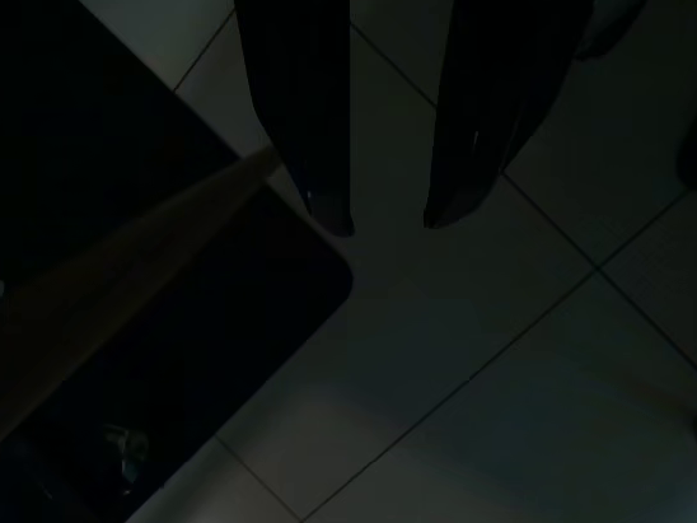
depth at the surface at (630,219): 66.4 cm
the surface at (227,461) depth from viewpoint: 85.5 cm
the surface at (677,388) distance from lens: 67.7 cm
